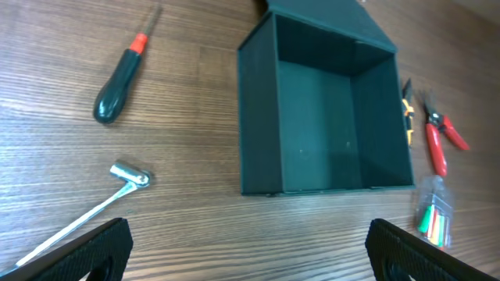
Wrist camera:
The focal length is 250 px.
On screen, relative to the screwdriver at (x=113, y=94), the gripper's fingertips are lower.
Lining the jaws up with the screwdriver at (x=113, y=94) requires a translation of 12.2 cm to the left and 1.1 cm up.
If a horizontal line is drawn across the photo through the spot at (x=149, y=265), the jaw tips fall above it.
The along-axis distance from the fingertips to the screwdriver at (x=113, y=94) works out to 14.9 cm.
